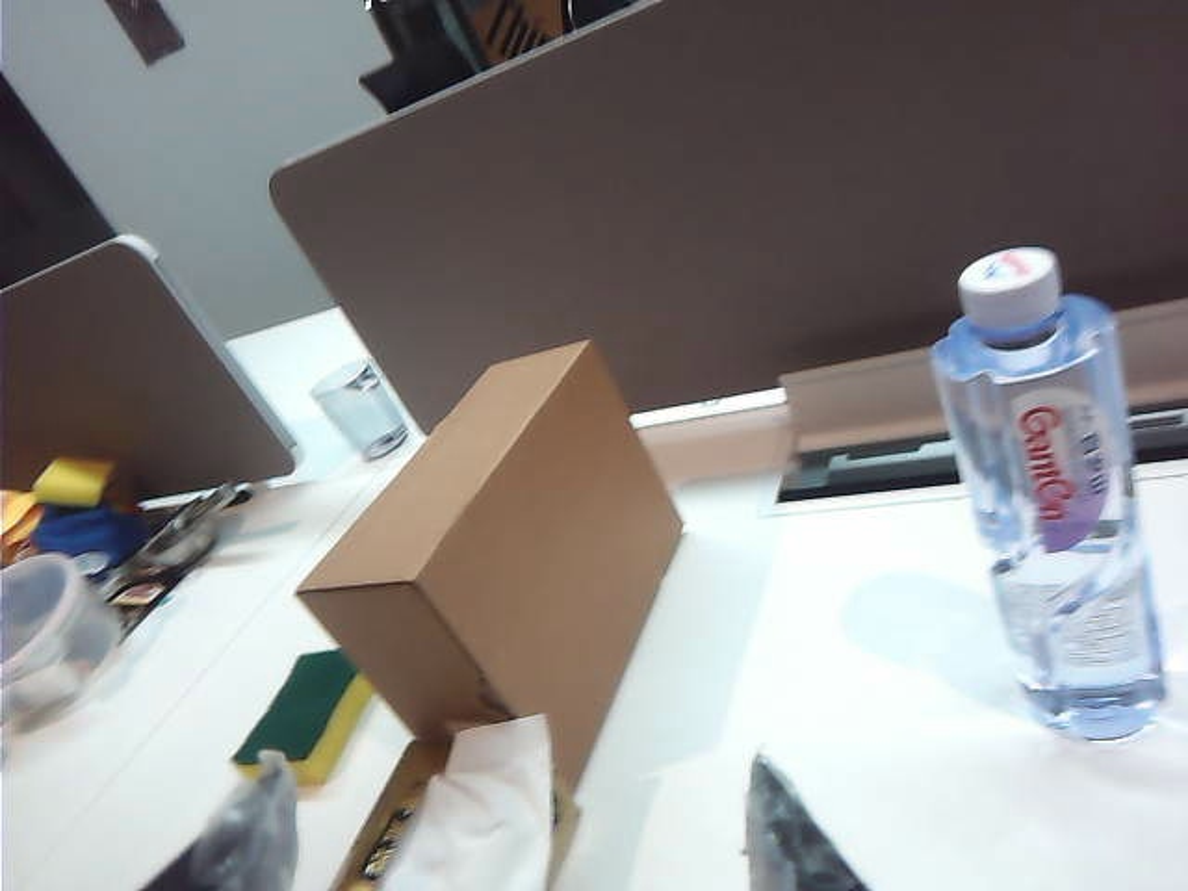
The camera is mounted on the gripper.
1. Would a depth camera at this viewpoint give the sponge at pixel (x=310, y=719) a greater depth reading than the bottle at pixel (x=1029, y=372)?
Yes
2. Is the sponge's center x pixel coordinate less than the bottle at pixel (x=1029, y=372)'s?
Yes
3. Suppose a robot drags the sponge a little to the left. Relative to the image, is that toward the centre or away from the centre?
Away from the centre
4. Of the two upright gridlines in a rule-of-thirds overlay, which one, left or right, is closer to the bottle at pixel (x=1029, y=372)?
Right
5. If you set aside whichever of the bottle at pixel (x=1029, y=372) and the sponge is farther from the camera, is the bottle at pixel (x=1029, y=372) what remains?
Yes
